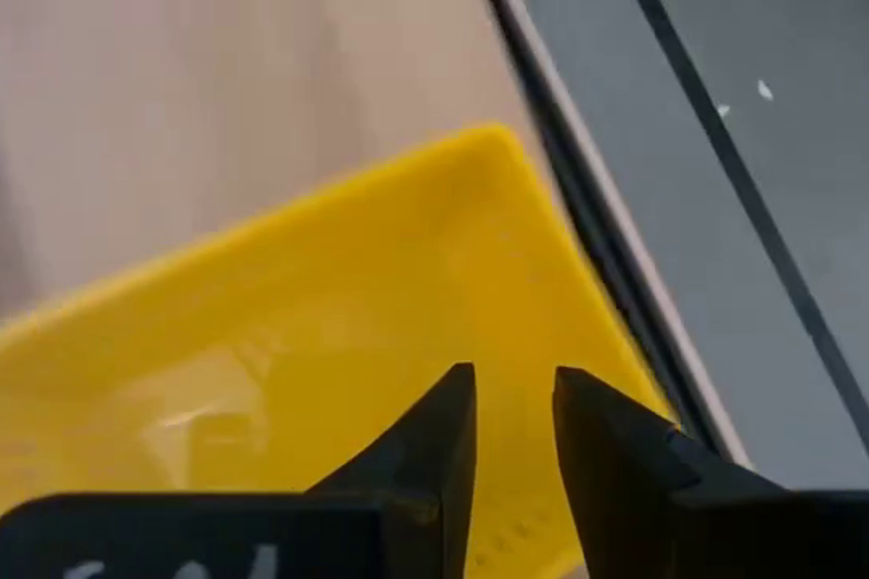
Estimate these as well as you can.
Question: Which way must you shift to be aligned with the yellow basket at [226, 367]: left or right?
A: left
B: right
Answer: A

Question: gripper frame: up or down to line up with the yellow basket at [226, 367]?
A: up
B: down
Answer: B

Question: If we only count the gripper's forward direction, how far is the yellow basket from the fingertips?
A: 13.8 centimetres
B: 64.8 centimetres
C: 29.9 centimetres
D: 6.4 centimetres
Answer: D

